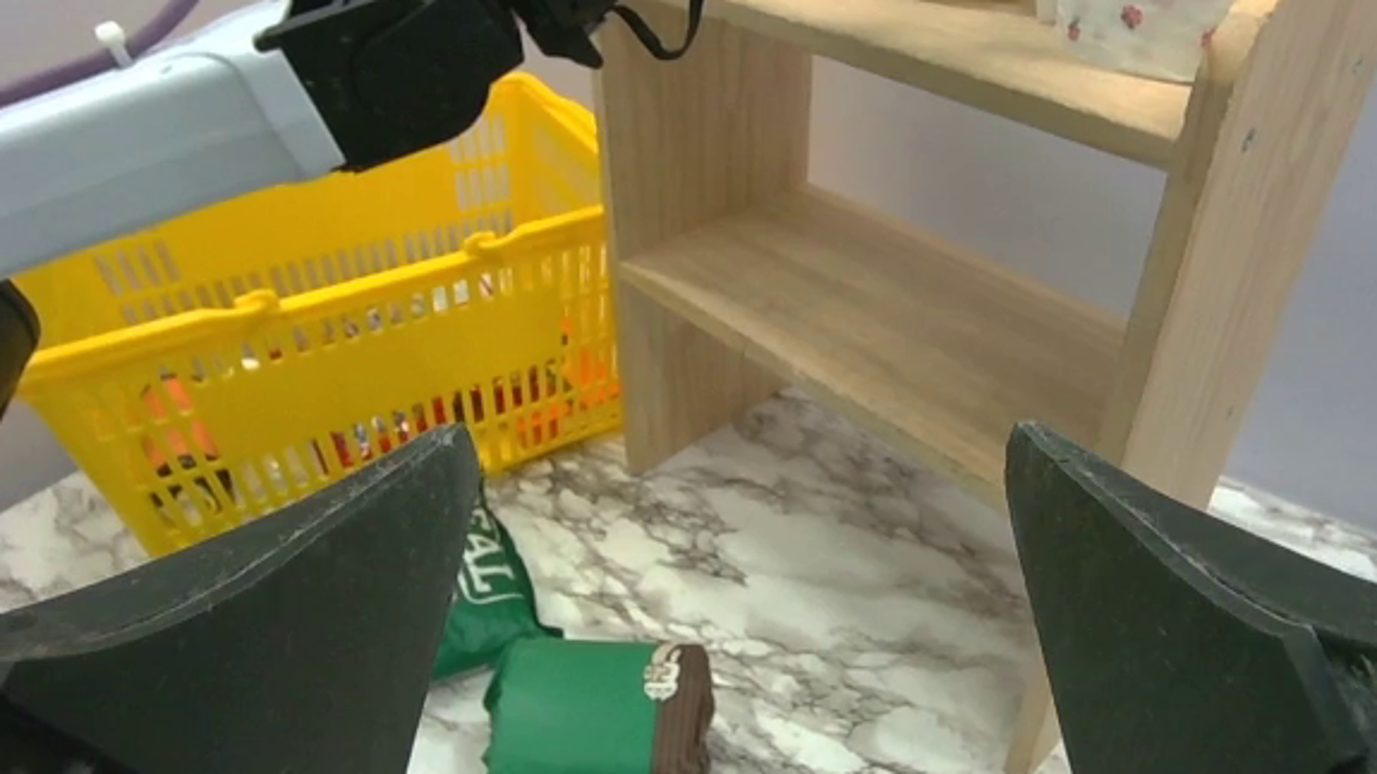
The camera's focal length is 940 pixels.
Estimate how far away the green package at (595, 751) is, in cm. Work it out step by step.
Actual size ≈ 11.6 cm
Edges: (490, 749), (708, 755)
Size in pixels = √((708 - 490)² + (755 - 749)²) = 218 px
Depth = focal length · actual size / size in pixels = 940 · 11.6 / 218 = 50.0 cm
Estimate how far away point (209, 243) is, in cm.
83.1
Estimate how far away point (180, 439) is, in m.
0.627
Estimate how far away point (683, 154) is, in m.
0.691
